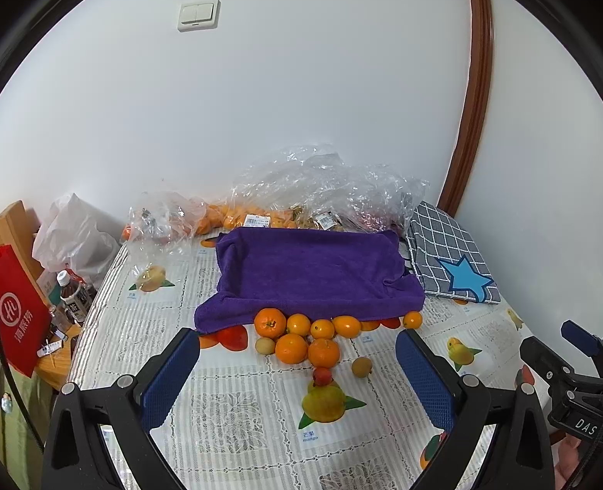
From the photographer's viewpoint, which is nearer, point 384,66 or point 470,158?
point 384,66

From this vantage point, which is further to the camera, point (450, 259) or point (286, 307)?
point (450, 259)

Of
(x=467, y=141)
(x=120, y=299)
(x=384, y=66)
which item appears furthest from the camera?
(x=467, y=141)

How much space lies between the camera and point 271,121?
0.507 m

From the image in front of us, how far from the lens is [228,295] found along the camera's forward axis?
1.021ft

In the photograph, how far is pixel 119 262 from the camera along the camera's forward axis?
1.247ft

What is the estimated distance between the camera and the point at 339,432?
7.83 inches

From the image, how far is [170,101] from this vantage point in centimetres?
41.6

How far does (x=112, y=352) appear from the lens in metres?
0.227

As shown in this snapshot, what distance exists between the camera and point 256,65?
16.59 inches

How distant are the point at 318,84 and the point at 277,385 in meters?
0.605

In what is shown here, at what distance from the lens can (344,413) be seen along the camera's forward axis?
220 millimetres

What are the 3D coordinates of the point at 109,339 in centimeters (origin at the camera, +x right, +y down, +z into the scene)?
(-28.2, 13.2, 24.2)

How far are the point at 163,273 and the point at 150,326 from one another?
12.1cm

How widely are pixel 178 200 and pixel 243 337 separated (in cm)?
31.1

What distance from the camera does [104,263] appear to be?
0.446 m

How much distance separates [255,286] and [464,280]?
441 millimetres

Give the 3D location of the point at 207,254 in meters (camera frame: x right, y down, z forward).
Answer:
(-0.185, 0.016, 0.442)

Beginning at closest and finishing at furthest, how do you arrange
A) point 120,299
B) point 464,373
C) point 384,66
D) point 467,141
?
point 464,373 < point 120,299 < point 384,66 < point 467,141

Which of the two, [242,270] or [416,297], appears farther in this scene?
[242,270]

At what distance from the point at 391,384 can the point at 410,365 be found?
0.727 feet

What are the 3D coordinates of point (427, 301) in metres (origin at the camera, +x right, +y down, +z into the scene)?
(0.242, 0.104, 0.400)

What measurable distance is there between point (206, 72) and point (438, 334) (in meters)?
0.706
